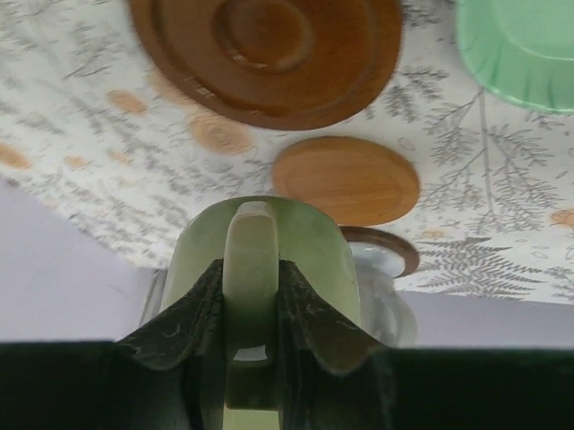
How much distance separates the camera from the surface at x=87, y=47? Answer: approximately 20.7 centimeters
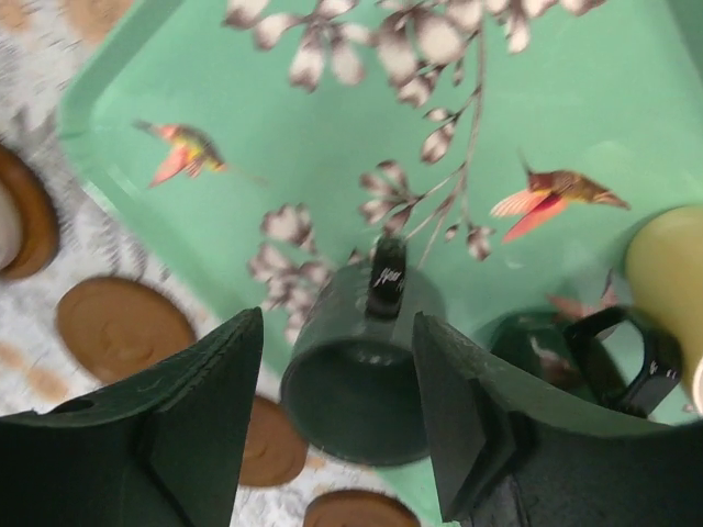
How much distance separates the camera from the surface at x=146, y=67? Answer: approximately 25.6 centimeters
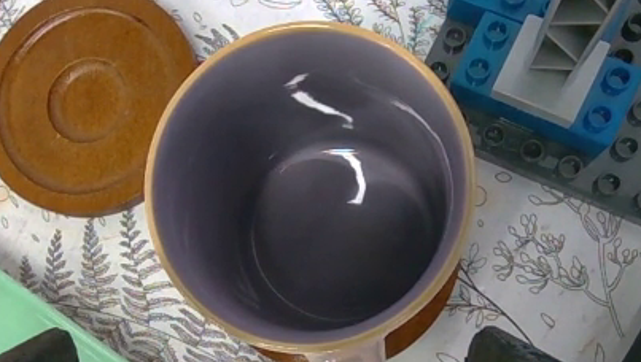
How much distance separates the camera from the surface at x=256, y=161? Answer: approximately 26.8 centimeters
